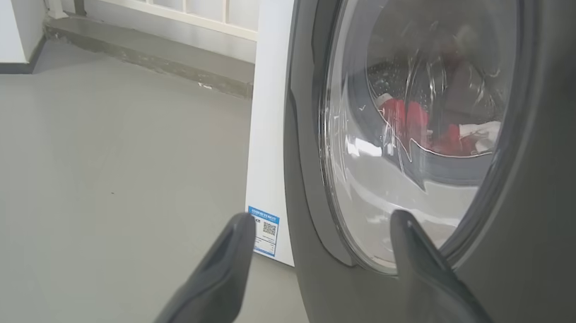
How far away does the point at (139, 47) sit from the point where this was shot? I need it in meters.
1.380
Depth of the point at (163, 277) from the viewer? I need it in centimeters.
68.0
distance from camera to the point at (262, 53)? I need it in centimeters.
48.4
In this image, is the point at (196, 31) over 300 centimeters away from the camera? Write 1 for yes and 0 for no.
0
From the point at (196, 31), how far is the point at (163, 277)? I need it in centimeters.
101.0
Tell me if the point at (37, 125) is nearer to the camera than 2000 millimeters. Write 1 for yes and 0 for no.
1
